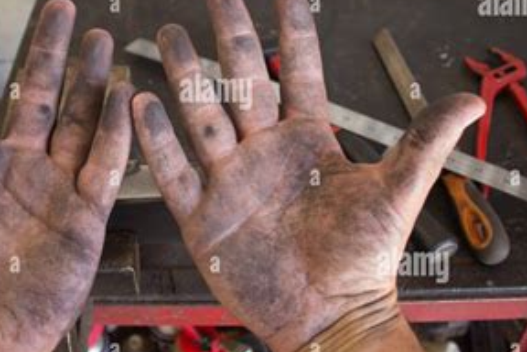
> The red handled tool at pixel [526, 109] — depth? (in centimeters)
Approximately 105 centimeters.
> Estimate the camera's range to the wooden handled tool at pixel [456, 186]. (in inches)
Approximately 38 inches.
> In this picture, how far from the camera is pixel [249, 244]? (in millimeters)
Approximately 875 millimeters.
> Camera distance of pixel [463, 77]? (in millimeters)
Approximately 1098 millimeters.
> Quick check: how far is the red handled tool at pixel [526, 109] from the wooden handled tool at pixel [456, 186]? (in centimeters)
Approximately 14 centimeters.
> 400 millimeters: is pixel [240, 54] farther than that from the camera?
Yes.
